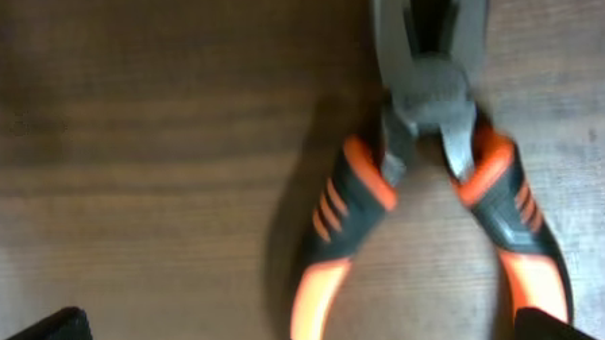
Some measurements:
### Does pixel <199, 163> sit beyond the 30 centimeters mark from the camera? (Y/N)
N

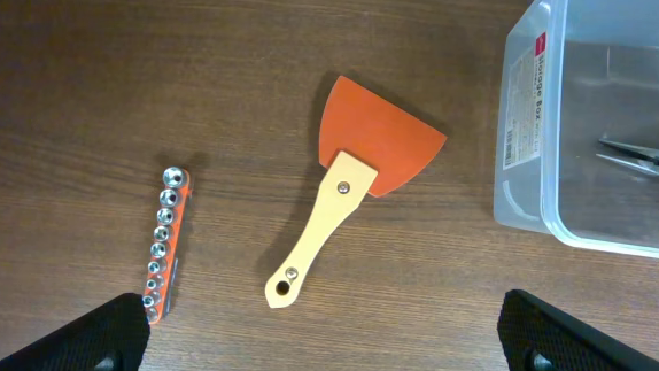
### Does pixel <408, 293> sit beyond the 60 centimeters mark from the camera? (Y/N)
N

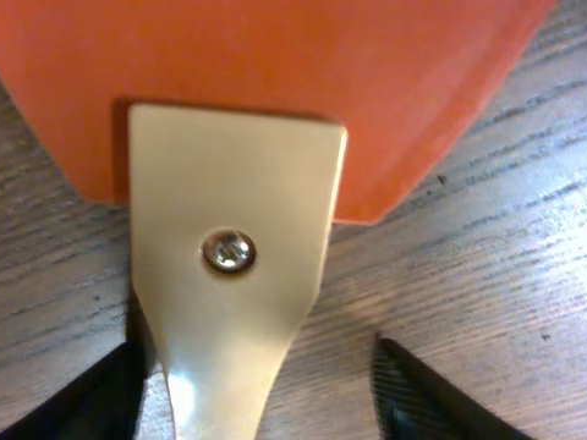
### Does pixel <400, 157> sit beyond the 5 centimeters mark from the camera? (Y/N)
Y

